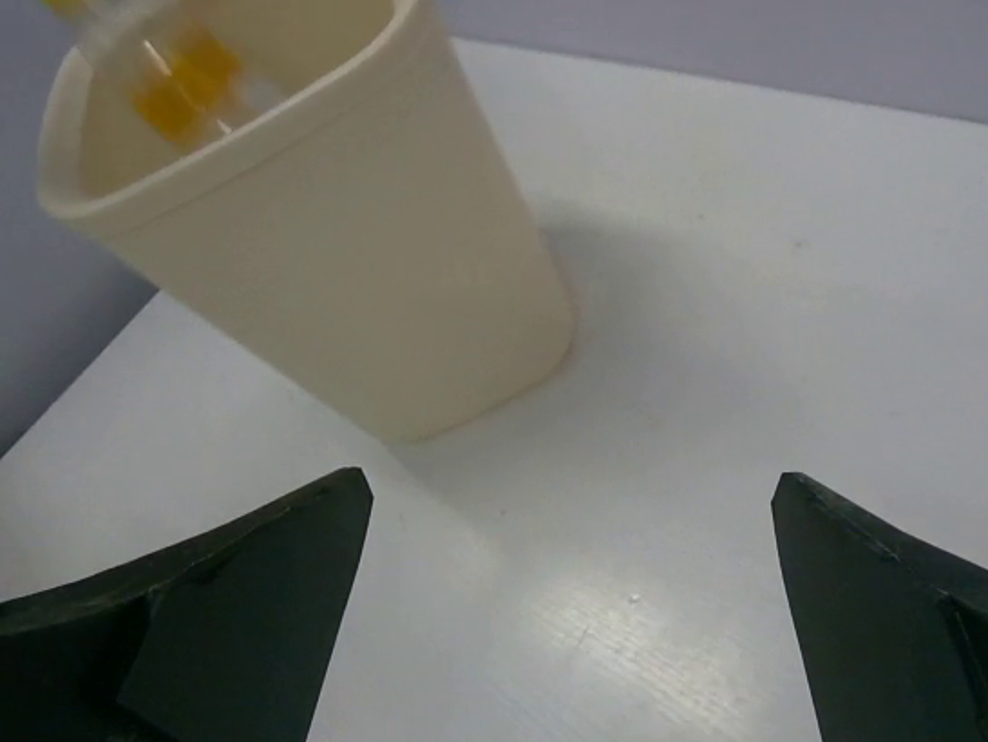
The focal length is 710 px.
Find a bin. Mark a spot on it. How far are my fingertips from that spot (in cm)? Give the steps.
Where the fingertips would meet: at (567, 488), depth: about 14.9 cm
Bin: at (362, 275), depth: about 37.1 cm
Ahead = object depth - fingertip depth = 37.1 - 14.9 = 22.2 cm
Right of the fingertips: about -11.6 cm
Down from the fingertips: about -8.2 cm
Distance = sqrt(ahead^2 + right^2 + down^2) = sqrt(22.2^2 + (-11.6)^2 + (-8.2)^2) = 26.4 cm
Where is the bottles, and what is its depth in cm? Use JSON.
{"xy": [176, 78], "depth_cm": 42.3}
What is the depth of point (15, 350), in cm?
68.2
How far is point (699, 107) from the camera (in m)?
0.610
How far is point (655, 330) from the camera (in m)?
0.506
